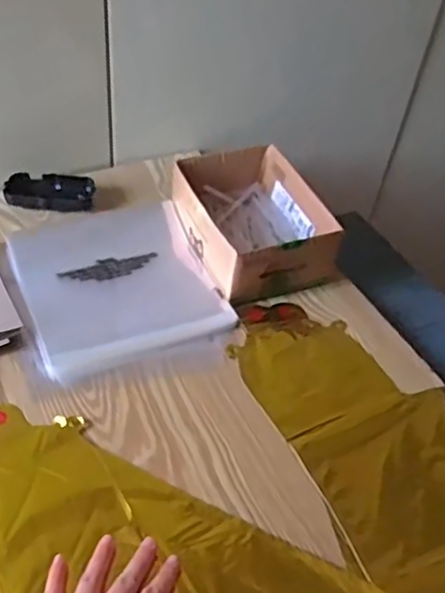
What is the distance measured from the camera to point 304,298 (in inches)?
28.92

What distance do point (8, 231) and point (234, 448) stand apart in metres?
0.404

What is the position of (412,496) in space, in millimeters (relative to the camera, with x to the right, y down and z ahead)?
(160, 173, 551)

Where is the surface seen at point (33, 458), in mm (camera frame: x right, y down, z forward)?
(-168, 144, 537)

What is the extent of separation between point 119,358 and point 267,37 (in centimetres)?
53.0

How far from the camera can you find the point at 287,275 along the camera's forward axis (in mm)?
708

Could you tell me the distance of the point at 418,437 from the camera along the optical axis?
598 millimetres

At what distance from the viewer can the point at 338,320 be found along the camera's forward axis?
28.15 inches

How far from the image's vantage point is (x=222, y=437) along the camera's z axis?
582mm

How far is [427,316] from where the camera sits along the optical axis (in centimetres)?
74.9

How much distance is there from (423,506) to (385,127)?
2.338ft

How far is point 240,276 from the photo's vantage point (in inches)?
26.95

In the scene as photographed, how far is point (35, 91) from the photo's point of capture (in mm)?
820

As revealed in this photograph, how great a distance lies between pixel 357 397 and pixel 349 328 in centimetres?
9.7

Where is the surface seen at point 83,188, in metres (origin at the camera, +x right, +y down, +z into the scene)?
(-0.178, -0.130, 0.830)

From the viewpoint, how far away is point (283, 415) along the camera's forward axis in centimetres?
60.7

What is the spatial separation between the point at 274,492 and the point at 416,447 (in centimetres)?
14.0

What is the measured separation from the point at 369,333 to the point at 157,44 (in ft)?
1.465
